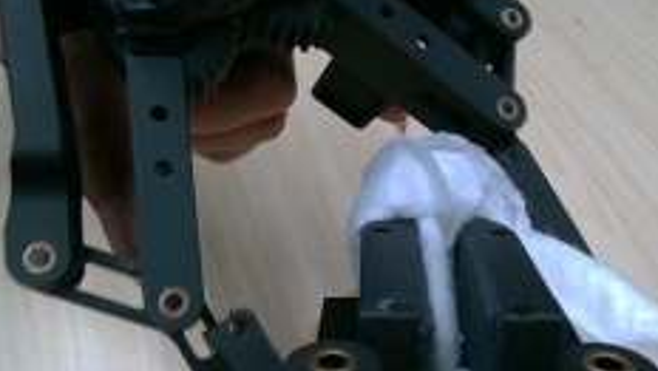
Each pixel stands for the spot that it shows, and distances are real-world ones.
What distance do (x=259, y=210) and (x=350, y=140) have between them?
0.06m

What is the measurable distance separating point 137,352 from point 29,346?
0.125 feet

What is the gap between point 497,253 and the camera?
0.09 metres

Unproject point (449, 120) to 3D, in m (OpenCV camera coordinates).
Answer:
(0.027, -0.015, 0.138)

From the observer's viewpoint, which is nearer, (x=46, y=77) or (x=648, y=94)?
(x=46, y=77)

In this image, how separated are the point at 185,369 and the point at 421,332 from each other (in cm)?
17.0

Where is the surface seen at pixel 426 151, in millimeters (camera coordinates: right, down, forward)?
(20, -7, 122)

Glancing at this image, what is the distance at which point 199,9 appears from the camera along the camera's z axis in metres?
0.12

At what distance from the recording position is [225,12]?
125 millimetres

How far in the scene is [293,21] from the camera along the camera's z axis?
5.19 inches

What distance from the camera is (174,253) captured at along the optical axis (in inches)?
4.26

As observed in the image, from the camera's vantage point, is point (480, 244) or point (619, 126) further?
point (619, 126)

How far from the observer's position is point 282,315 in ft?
0.78

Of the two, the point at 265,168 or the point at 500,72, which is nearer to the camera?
the point at 500,72

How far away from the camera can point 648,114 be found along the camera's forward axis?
0.33 m

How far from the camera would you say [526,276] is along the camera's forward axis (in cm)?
7.9

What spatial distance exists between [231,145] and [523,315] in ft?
0.40

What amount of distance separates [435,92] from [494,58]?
0.02 m

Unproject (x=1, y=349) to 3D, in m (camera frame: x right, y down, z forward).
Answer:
(-0.117, 0.059, 0.225)

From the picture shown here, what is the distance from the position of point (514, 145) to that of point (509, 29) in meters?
0.03

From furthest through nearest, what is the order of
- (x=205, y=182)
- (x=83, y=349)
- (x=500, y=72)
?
(x=205, y=182) > (x=83, y=349) > (x=500, y=72)

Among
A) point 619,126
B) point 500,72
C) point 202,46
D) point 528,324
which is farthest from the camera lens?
point 619,126

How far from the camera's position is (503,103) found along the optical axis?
0.14 m
